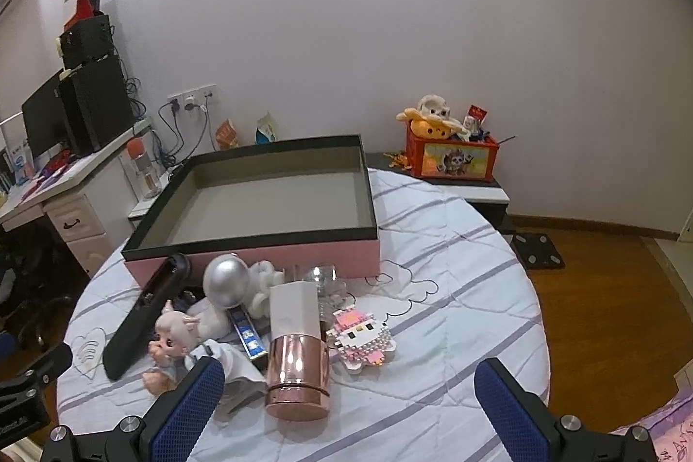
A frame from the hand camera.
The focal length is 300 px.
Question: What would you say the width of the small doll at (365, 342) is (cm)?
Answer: Approx. 4.2 centimeters.

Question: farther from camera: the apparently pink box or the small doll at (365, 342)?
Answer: The apparently pink box.

